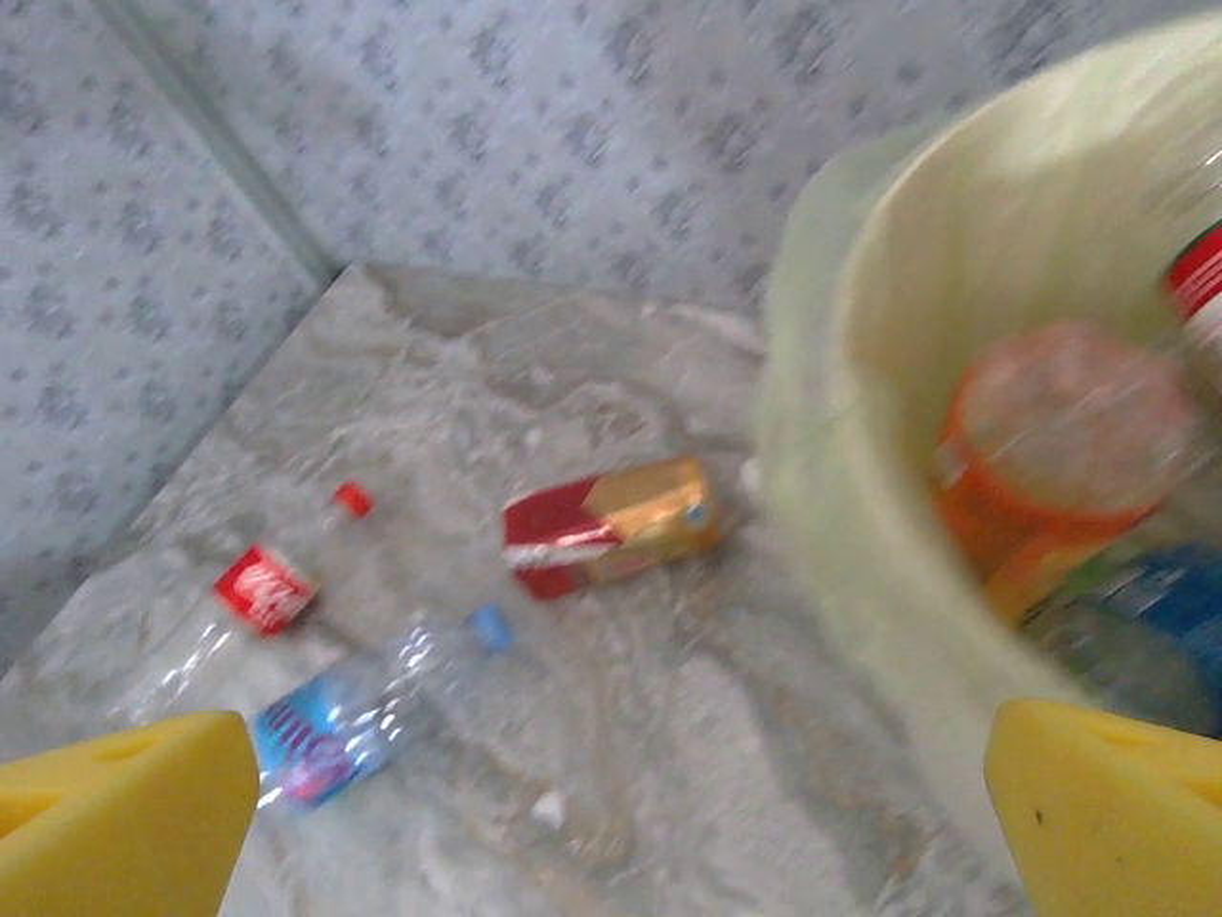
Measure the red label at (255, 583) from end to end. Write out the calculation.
Physical size ≈ 5.9 cm
Edges: (234, 564), (294, 617)
Size in pixels = √((294 − 234)² + (617 − 564)²) = 80 px
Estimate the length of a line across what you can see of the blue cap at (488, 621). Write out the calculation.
Physical size ≈ 3.2 cm
Edges: (479, 607), (506, 649)
Size in pixels = √((506 − 479)² + (649 − 607)²) = 50 px
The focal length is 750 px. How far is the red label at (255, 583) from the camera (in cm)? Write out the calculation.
Distance = focal length × physical size ÷ size in pixels = 750 × 5.9 ÷ 80 = 55.3 cm
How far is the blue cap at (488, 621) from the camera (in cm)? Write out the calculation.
Distance = focal length × physical size ÷ size in pixels = 750 × 3.2 ÷ 50 = 48.0 cm
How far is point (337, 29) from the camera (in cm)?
57.9
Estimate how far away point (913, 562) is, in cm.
16.4
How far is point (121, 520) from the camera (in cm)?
76.1
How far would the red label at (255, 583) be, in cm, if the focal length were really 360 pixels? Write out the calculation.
Distance = focal length × physical size ÷ size in pixels = 360 × 5.9 ÷ 80 = 26.6 cm
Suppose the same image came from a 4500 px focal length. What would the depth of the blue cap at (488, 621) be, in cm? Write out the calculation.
Distance = focal length × physical size ÷ size in pixels = 4500 × 3.2 ÷ 50 = 288.0 cm
